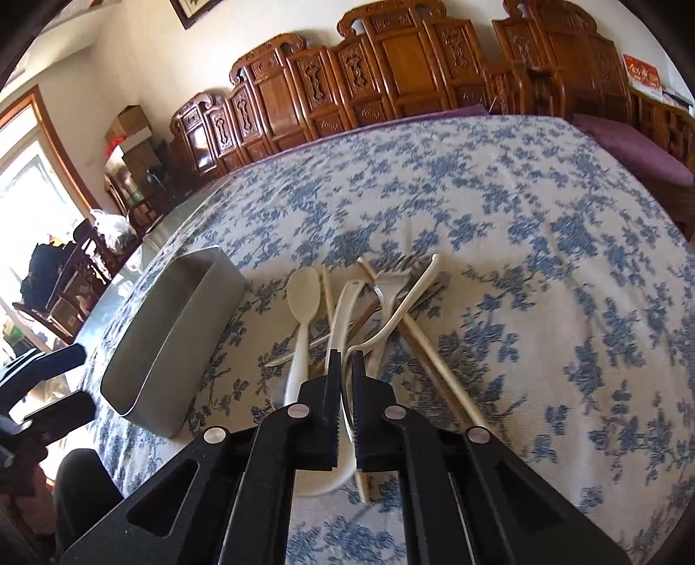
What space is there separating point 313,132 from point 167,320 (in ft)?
4.058

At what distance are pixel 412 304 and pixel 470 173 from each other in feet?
0.749

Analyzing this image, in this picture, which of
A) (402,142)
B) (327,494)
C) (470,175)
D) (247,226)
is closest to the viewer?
(327,494)

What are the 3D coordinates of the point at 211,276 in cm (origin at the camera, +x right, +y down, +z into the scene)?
(-13.1, -1.7, 23.9)

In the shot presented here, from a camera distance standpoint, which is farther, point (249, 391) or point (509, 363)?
point (249, 391)

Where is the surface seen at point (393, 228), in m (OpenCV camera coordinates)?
(0.049, -0.067, 0.266)

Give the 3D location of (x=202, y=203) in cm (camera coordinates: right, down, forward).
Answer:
(-43.6, -27.4, 69.5)

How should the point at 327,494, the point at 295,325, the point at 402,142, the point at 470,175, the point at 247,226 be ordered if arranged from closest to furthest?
the point at 327,494 → the point at 295,325 → the point at 470,175 → the point at 247,226 → the point at 402,142

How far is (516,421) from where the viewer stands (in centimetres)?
11.4

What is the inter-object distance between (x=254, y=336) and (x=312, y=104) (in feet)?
4.284

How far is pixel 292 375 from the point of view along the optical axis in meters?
0.167

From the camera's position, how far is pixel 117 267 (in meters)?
1.236

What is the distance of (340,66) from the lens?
0.921 m

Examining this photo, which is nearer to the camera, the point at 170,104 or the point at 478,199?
the point at 478,199

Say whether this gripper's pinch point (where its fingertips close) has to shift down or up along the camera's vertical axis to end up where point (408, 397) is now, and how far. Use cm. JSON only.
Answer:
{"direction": "down", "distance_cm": 2.6}

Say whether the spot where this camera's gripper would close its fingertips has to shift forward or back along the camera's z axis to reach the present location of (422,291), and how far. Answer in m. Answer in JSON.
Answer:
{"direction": "forward", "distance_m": 0.057}

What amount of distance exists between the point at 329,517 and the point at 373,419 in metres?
0.097

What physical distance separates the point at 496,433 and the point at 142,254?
36.57 inches

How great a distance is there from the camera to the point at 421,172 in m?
0.333

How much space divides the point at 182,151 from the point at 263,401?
2072 millimetres

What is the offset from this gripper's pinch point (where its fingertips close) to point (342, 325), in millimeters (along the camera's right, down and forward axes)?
(-3, -16, 47)

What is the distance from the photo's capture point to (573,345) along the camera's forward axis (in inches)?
4.89

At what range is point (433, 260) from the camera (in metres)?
0.199

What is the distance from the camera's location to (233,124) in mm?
1277

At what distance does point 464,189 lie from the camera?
27.3 centimetres

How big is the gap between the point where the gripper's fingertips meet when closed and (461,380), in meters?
0.072

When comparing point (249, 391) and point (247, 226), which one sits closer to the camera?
point (249, 391)
